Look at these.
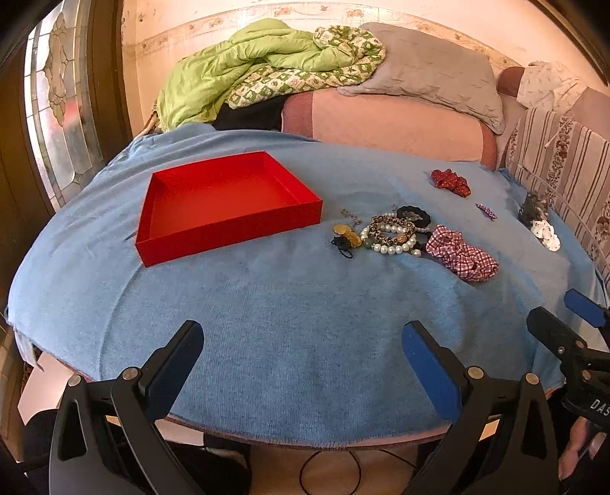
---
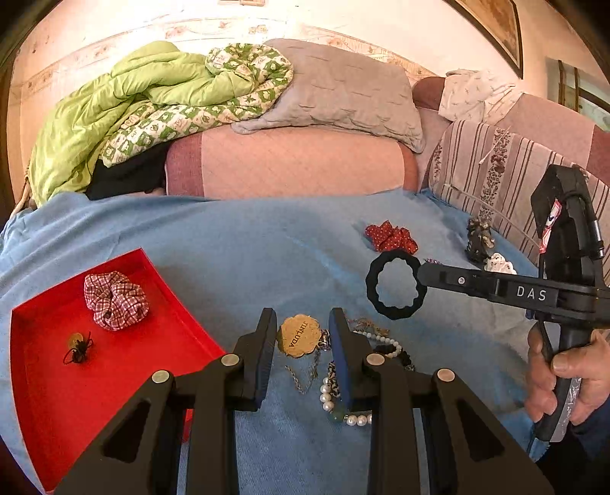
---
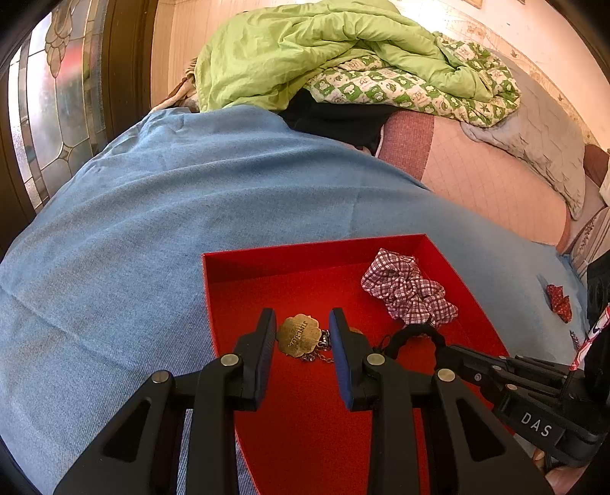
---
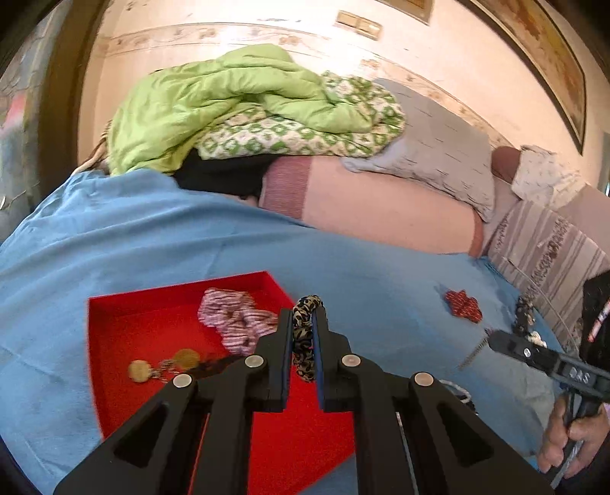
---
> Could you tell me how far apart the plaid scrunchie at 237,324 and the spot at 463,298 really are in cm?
44.8 cm
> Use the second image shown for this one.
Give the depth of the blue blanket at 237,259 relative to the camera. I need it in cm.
33.7 cm
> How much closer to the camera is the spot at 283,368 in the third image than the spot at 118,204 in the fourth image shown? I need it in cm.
20.3 cm
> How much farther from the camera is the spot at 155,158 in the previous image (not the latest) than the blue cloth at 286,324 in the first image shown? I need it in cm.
8.8 cm
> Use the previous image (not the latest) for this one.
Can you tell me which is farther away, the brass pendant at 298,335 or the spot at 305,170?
the spot at 305,170
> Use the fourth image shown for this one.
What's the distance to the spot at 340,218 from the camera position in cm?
60.5 cm
